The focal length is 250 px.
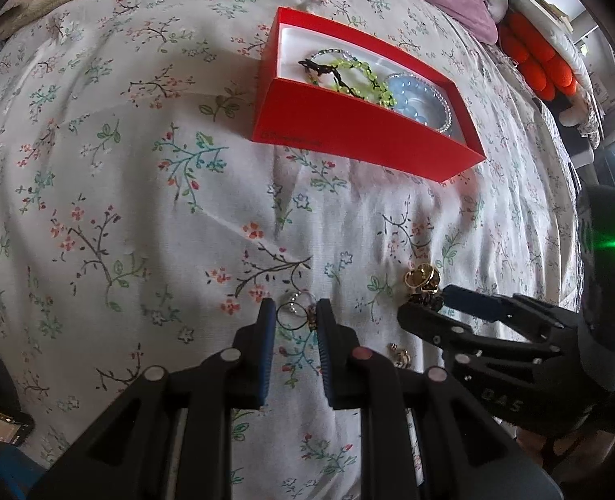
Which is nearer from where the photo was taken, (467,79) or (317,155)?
(317,155)

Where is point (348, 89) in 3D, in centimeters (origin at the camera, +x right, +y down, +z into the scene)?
(2.8, -10.3, 13.7)

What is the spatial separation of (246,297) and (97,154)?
137mm

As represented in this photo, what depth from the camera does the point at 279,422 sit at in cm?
12.1

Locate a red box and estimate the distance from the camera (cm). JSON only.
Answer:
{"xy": [345, 122], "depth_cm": 13.3}

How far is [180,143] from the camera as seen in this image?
124 millimetres

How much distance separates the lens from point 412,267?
17.7cm

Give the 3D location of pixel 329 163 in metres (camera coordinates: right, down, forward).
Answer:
(0.016, -0.060, 0.167)

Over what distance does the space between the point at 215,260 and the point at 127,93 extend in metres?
0.14

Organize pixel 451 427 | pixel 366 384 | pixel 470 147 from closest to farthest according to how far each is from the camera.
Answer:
pixel 451 427 → pixel 366 384 → pixel 470 147

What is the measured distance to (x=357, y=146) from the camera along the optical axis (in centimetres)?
15.9

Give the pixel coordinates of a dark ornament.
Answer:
[425, 300]

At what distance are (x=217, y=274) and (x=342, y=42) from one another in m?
0.19

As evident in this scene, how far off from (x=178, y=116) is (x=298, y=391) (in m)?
0.18

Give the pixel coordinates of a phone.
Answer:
[3, 427]

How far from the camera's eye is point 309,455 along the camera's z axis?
0.12 m

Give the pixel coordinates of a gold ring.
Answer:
[420, 278]

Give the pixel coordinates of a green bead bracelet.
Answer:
(361, 79)

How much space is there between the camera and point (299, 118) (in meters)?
0.13

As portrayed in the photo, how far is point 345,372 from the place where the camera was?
0.247 feet

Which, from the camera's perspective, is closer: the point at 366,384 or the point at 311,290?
the point at 366,384

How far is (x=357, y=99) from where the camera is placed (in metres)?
0.11

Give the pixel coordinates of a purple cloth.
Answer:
(460, 11)
